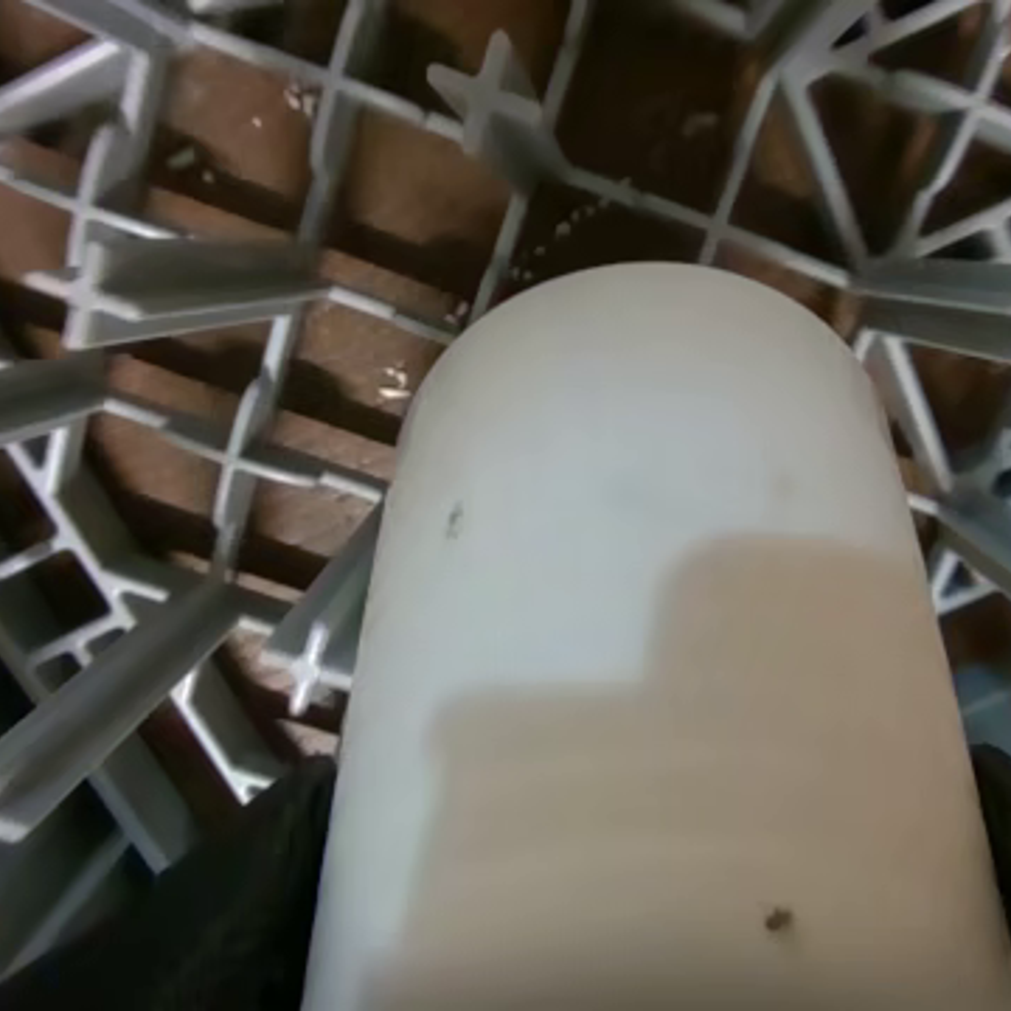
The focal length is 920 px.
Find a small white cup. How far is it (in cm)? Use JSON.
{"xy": [658, 647], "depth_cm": 7.4}
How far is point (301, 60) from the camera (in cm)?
17.3
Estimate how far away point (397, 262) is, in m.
0.188
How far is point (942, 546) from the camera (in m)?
0.198
